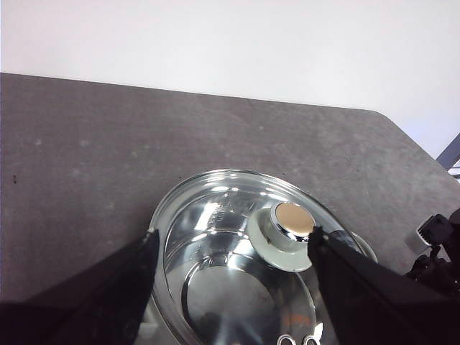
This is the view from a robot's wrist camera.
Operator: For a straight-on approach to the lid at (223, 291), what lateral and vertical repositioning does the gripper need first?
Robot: 1.6 centimetres to the left / 21.9 centimetres down
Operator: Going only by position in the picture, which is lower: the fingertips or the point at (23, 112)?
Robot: the fingertips
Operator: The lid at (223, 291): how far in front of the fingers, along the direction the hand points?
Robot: about 22.6 centimetres
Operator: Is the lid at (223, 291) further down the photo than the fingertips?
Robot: yes
